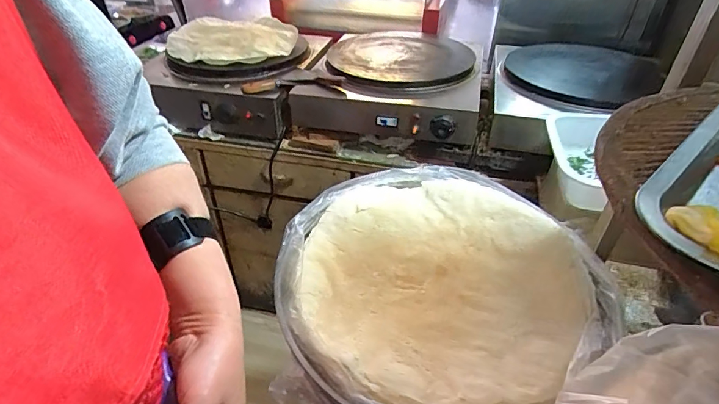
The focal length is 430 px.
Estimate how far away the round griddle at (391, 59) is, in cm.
114.7
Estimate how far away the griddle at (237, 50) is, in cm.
121.8
